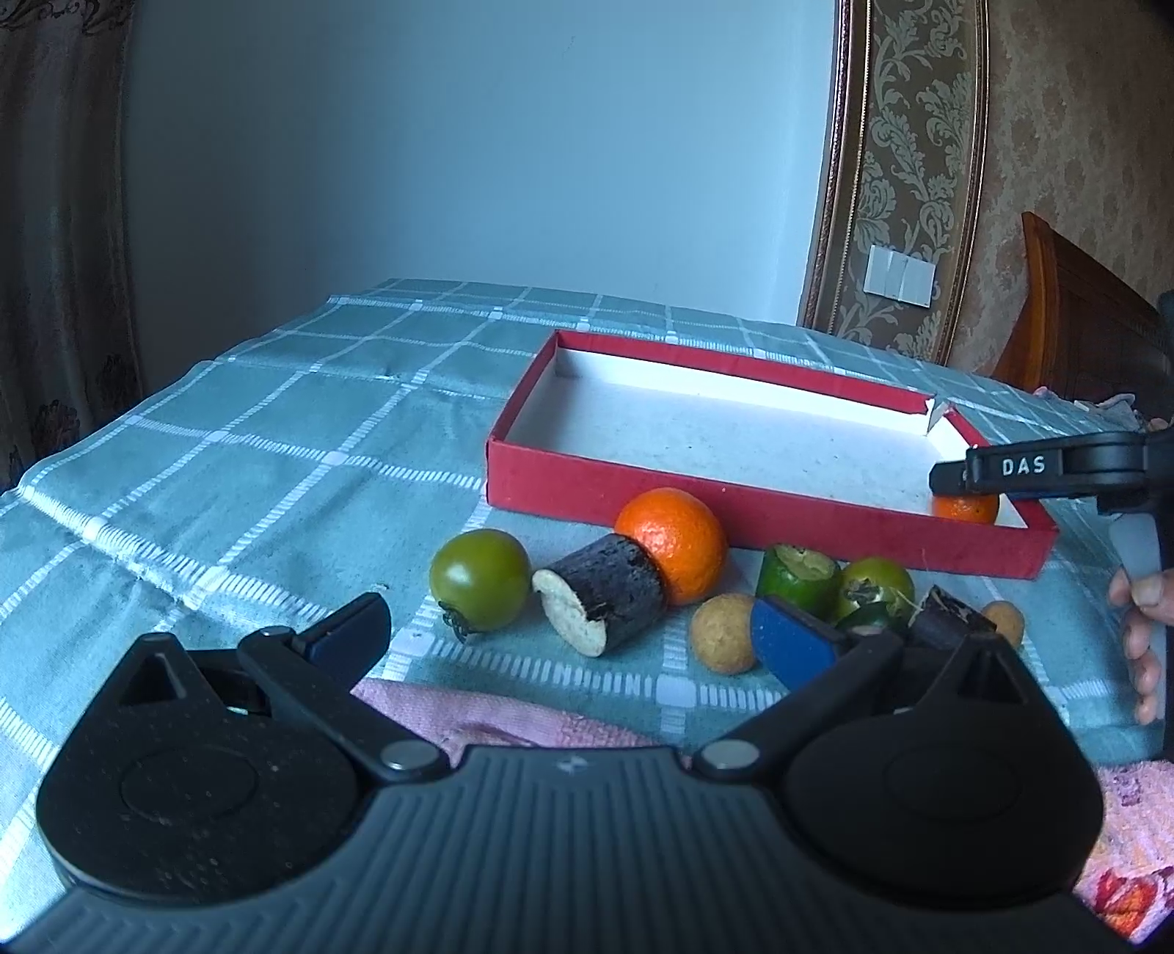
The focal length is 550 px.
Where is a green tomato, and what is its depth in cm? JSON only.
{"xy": [481, 580], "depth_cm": 17.2}
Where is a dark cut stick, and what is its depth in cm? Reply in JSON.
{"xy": [602, 602], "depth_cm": 16.5}
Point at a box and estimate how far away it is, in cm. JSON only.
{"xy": [610, 494], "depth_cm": 23.1}
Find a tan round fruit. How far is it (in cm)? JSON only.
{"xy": [723, 633], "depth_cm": 16.8}
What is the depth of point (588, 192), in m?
0.809
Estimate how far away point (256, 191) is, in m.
0.722
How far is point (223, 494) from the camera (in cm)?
23.2
